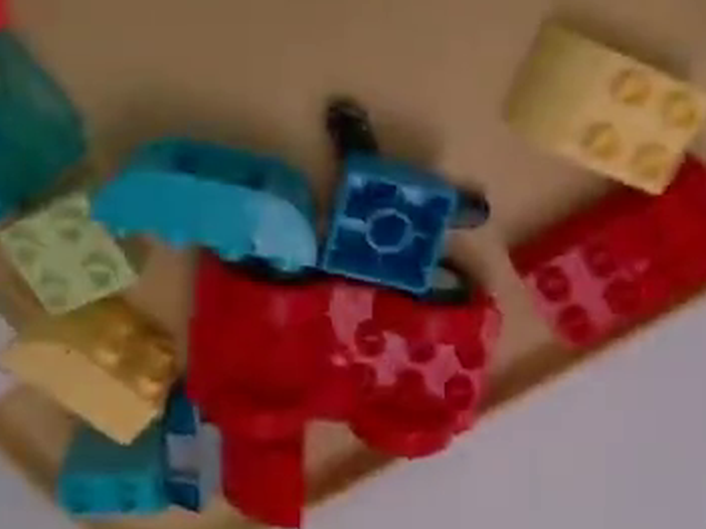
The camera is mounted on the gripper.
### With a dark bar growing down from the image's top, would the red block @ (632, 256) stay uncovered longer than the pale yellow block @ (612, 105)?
Yes.

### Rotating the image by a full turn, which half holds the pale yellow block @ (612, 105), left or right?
Right.

